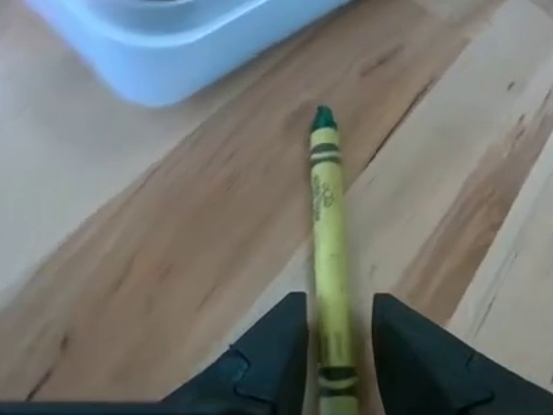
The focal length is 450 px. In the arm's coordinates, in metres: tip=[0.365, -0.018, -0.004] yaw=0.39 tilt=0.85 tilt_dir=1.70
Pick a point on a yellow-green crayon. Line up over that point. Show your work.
Yellow-green crayon: at (330, 249)
Spot straight below the gripper: (343, 318)
Error right in the image: about -0.006 m
Error up in the image: about 0.015 m
Image right, in the arm's axes = (cos(yaw), sin(yaw)) = (cos(0.39), sin(0.39)) = (0.925, 0.380)
Image up, in the arm's axes = (-sin(yaw), cos(yaw)) = (-0.380, 0.925)
Move = error right * image right + error up * image up = -0.006 * (0.925, 0.380) + 0.015 * (-0.380, 0.925) = (-0.011, 0.012) m
Goal = tip + move = (0.365, -0.018) + (-0.011, 0.012) = (0.354, -0.006) m
Length of the move = sqrt((-0.011)^2 + 0.012^2) = 0.016 m
Already lined up (within 0.02 m)? 0.016 < 0.02, so yes
